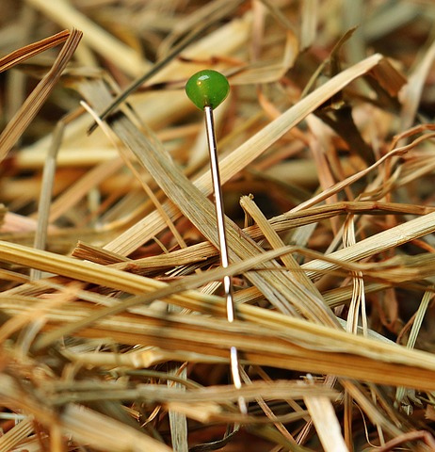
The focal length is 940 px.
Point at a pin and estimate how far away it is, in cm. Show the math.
Pixel: (208, 101)
Edges: (205, 70), (242, 411)
Span in pixels = √((242 - 205)² + (411 - 70)²) = 343 px
True span ≈ 3.3 cm
Distance from the camera = focal length · true span / span in pixels = 940 · 3.3 / 343 = 9.0 cm
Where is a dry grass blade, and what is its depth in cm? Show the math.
Pixel: (250, 151)
Edges: (112, 250), (378, 55)
Span in pixels = √((378 - 112)² + (250 - 55)²) = 330 px
True span ≈ 3.4 cm
Distance from the camera = focal length · true span / span in pixels = 940 · 3.4 / 330 = 9.7 cm
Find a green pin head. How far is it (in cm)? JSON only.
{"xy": [207, 88], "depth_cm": 9.1}
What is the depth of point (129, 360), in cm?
8.0
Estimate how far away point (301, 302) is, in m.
0.084
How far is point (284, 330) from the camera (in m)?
0.080
